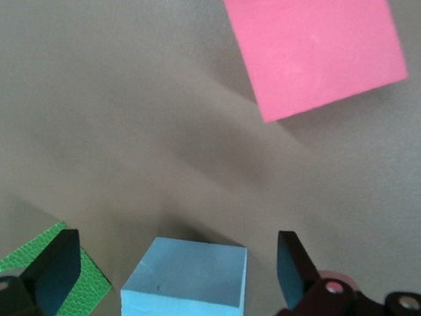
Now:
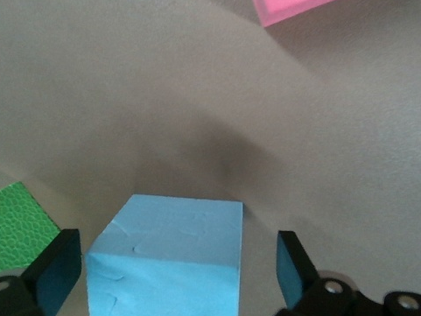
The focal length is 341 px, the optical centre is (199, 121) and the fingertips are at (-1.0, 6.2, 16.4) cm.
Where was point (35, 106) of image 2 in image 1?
[79, 161]
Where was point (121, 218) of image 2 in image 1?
[147, 259]
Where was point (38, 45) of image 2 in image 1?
[82, 112]
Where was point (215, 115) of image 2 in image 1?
[226, 175]
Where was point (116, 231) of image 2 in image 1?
[144, 271]
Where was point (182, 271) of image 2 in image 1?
[196, 308]
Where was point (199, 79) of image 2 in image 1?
[213, 147]
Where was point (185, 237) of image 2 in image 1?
[199, 279]
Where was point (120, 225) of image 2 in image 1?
[147, 266]
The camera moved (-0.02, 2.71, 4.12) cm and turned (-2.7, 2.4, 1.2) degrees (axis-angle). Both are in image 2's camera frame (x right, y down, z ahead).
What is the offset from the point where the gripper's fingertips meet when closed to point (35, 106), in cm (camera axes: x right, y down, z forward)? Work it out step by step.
Match in image 1: (79, 161)
Lens distortion: small
Corrected for the turn = (79, 161) rotated by (2.7, -2.4, -1.2) degrees = (64, 148)
Disparity in y = 148 - 106 = 42 px
Pixels from centre = 148 - 121 = 27 px
Depth = (focal length * move down - pixels from centre * move ahead) / disparity = (341 * 2.71 - 27 * 4.12) / 42 = (924.11 - 111.24) / 42 = 812.87 / 42 = 19.4 cm
Right of the camera = (x - centre x) * depth / focal length = (35 - 199) * 19.4 / 341 = -9.3 cm
Down from the camera = (y - centre y) * depth / focal length = (106 - 121) * 19.4 / 341 = -0.9 cm
Offset = (right, down, depth) - fingertips = (-9.3, -0.9, 19.4) - (-1.0, 6.2, 16.4) = (-8.3, -7.1, 3.0) cm
Would closing now pinch that exact spot? no
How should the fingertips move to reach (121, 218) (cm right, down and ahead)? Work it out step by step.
Match in image 1: (147, 259)
Lens distortion: small
Corrected for the turn = (147, 259) rotated by (2.7, -2.4, -1.2) degrees = (136, 243)
Disparity in y = 243 - 218 = 25 px
Pixels from centre = 243 - 121 = 122 px
Depth = (focal length * move down - pixels from centre * move ahead) / disparity = (341 * 2.71 - 122 * 4.12) / 25 = (924.11 - 502.64) / 25 = 421.47 / 25 = 16.9 cm
Right of the camera = (x - centre x) * depth / focal length = (121 - 199) * 16.9 / 341 = -3.9 cm
Down from the camera = (y - centre y) * depth / focal length = (218 - 121) * 16.9 / 341 = 4.8 cm
Offset = (right, down, depth) - fingertips = (-3.9, 4.8, 16.9) - (-1.0, 6.2, 16.4) = (-2.9, -1.4, 0.5) cm
Would closing now pinch that exact spot? maybe
